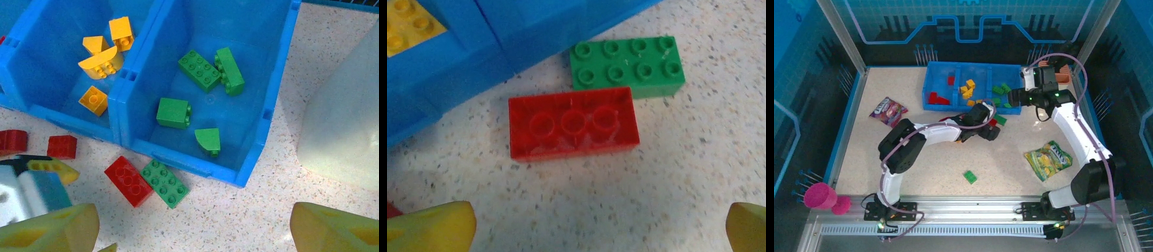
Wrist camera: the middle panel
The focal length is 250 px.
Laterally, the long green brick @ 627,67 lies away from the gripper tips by 1.5 cm to the right.
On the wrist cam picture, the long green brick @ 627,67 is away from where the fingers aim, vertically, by 3.6 cm up.
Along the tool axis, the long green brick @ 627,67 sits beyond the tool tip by 7.5 cm.
